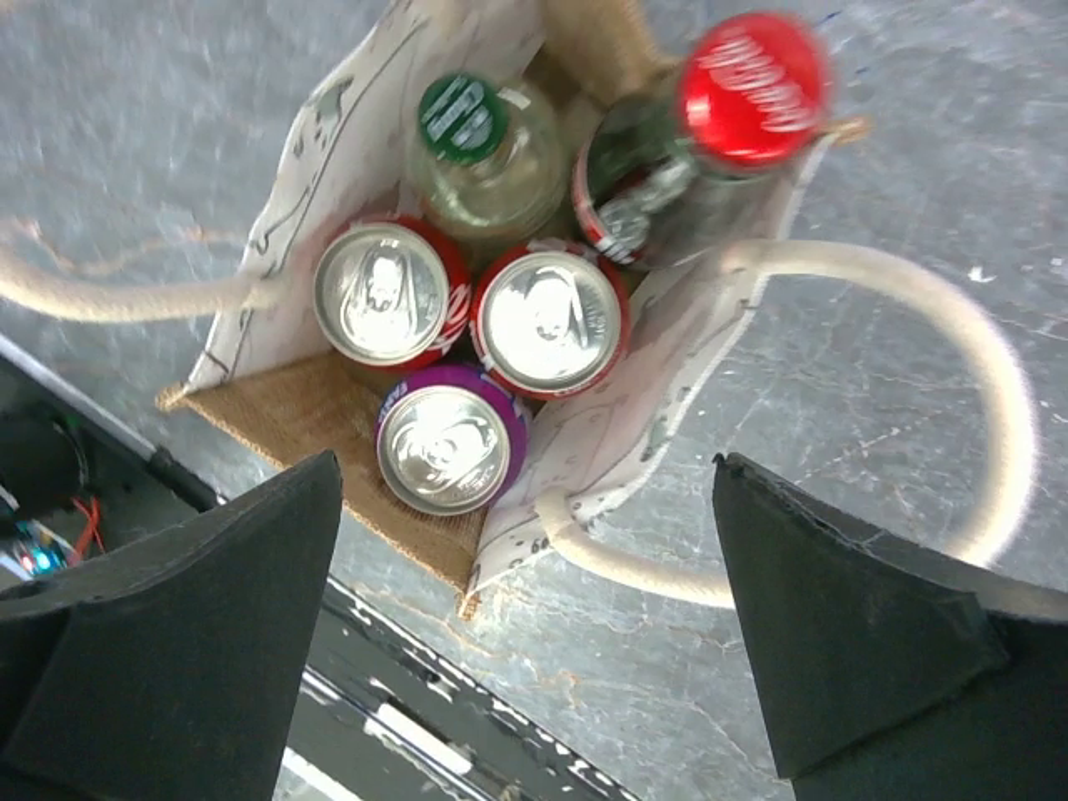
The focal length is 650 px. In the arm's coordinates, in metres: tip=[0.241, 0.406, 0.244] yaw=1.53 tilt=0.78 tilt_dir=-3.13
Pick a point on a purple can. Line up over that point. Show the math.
Purple can: pixel (451, 429)
Where the gripper would land: (549, 388)
Offset right in the image ≈ -0.036 m
Offset up in the image ≈ -0.005 m
Image right, in the arm's axes = (cos(yaw), sin(yaw)) = (cos(1.53), sin(1.53)) = (0.041, 0.999)
Image up, in the arm's axes = (-sin(yaw), cos(yaw)) = (-0.999, 0.041)
Move = offset right × image right + offset up × image up = -0.036 × (0.041, 0.999) + (-0.005) × (-0.999, 0.041) = (0.004, -0.036) m
Target = tip + move = (0.241, 0.406) + (0.004, -0.036) = (0.245, 0.370) m
Distance to move = √(0.004² + (-0.036)²) = 0.036 m
Already lined up (within 0.02 m)? 0.036 ≥ 0.02, so no
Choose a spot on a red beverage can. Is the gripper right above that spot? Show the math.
Red beverage can: pixel (391, 276)
Where the gripper would land: (549, 388)
Offset right in the image ≈ -0.058 m
Offset up in the image ≈ 0.055 m
Image right, in the arm's axes = (cos(yaw), sin(yaw)) = (cos(1.53), sin(1.53)) = (0.041, 0.999)
Image up, in the arm's axes = (-sin(yaw), cos(yaw)) = (-0.999, 0.041)
Move = offset right × image right + offset up × image up = -0.058 × (0.041, 0.999) + 0.055 × (-0.999, 0.041) = (-0.057, -0.056) m
Target = tip + move = (0.241, 0.406) + (-0.057, -0.056) = (0.184, 0.350) m
Distance to move = √((-0.057)² + (-0.056)²) = 0.080 m
Lined up (within 0.02 m)? 0.080 ≥ 0.02, so no
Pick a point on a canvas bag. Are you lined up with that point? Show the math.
Canvas bag: pixel (269, 379)
Where the gripper would land: (549, 388)
Offset right in the image ≈ -0.113 m
Offset up in the image ≈ 0.013 m
Image right, in the arm's axes = (cos(yaw), sin(yaw)) = (cos(1.53), sin(1.53)) = (0.041, 0.999)
Image up, in the arm's axes = (-sin(yaw), cos(yaw)) = (-0.999, 0.041)
Move = offset right × image right + offset up × image up = -0.113 × (0.041, 0.999) + 0.013 × (-0.999, 0.041) = (-0.018, -0.112) m
Target = tip + move = (0.241, 0.406) + (-0.018, -0.112) = (0.223, 0.294) m
Distance to move = √((-0.018)² + (-0.112)²) = 0.113 m
Lined up (within 0.02 m)? 0.113 ≥ 0.02, so no
